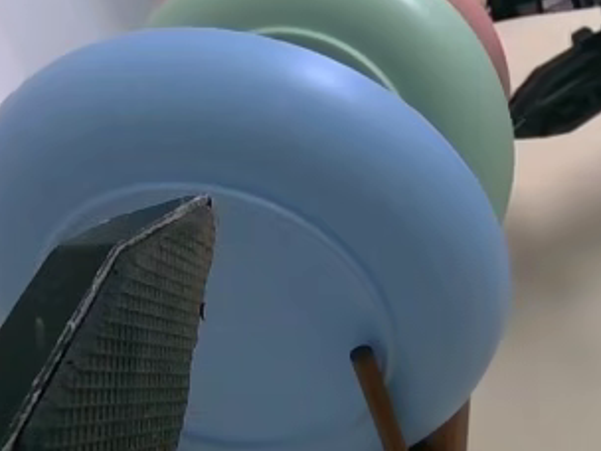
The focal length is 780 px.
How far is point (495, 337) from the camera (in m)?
0.245
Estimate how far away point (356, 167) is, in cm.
20.7
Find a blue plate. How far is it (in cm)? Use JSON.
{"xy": [358, 234], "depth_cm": 21.2}
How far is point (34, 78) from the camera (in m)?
0.221
